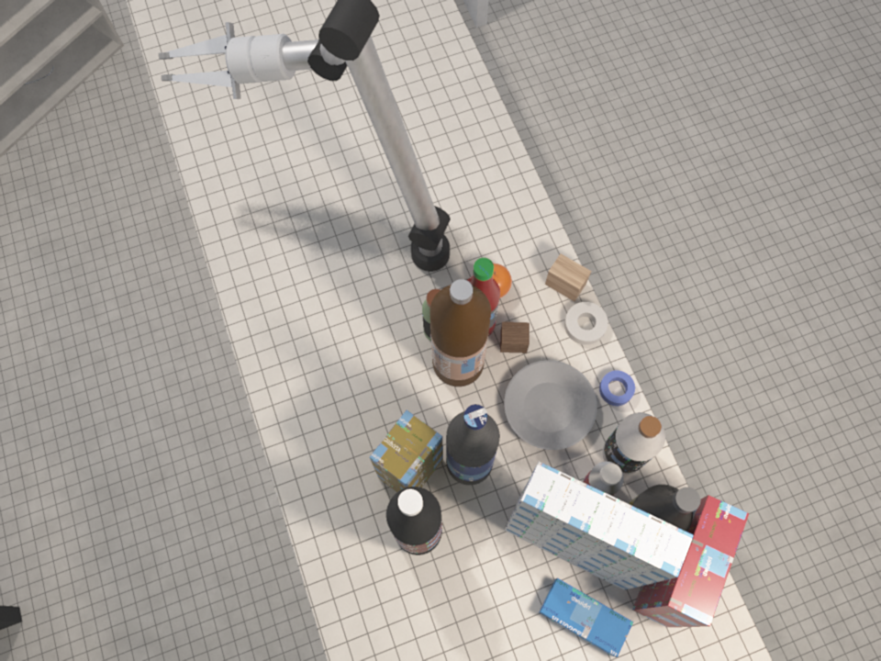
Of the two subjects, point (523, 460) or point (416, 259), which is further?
point (416, 259)

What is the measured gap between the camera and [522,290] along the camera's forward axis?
1428mm

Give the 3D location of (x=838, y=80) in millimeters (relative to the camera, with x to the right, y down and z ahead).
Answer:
(1141, -717, 2339)

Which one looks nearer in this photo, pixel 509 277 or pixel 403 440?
pixel 403 440

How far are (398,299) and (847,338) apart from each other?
128.0 cm

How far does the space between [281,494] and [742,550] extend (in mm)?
1144

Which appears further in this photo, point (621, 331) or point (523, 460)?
point (621, 331)

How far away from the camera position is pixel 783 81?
2.34m

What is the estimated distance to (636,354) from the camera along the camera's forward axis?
2.06 meters

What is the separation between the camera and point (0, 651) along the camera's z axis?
1.82 metres

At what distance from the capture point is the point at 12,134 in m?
2.28

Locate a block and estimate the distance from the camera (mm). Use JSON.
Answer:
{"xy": [567, 277], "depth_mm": 1375}

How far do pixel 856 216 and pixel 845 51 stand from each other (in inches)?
21.32

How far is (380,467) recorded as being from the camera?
3.855 feet

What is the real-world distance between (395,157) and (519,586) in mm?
673

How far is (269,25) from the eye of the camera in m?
1.63

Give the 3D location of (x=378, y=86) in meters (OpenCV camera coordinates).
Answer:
(-0.078, -0.307, 1.029)

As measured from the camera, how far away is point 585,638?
1.20 metres
